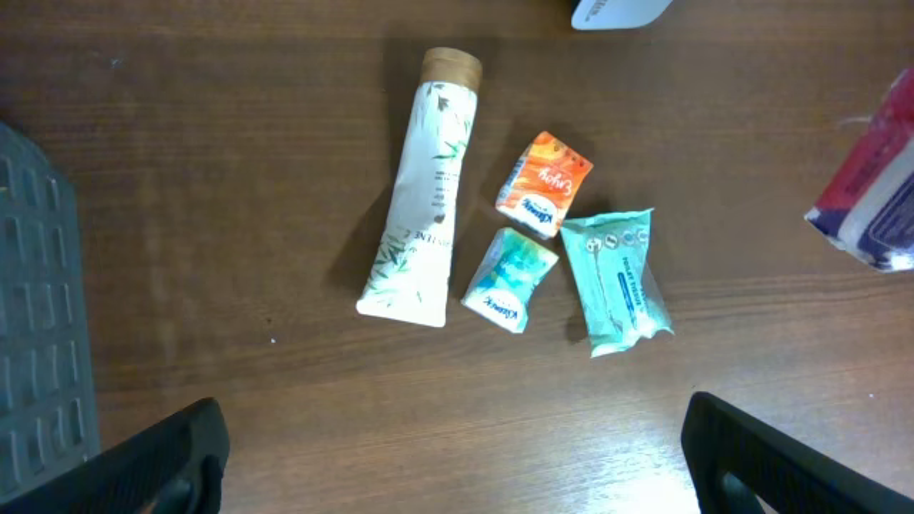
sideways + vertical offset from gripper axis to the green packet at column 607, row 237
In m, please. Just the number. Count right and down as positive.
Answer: (0.124, 0.082)
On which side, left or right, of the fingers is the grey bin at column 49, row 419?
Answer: left
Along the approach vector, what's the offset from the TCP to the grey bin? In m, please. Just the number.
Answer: 0.124
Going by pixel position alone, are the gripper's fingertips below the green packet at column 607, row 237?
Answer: yes
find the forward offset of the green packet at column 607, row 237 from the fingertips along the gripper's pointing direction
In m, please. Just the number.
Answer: 0.284
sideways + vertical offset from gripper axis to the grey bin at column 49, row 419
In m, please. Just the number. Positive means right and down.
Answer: (-0.233, 0.126)
